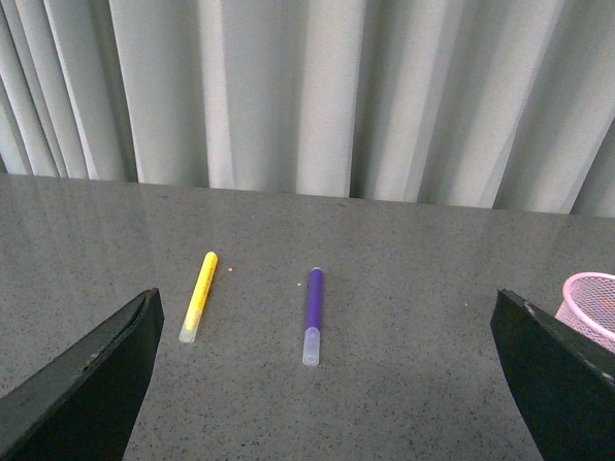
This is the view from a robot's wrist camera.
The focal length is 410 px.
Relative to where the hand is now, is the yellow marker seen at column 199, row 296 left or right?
left

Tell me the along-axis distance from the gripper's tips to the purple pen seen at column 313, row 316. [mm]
roughly 246 mm

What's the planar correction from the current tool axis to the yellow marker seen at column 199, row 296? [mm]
left 100 mm and down 225 mm

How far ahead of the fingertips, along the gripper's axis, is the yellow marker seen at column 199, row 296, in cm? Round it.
roughly 27 cm

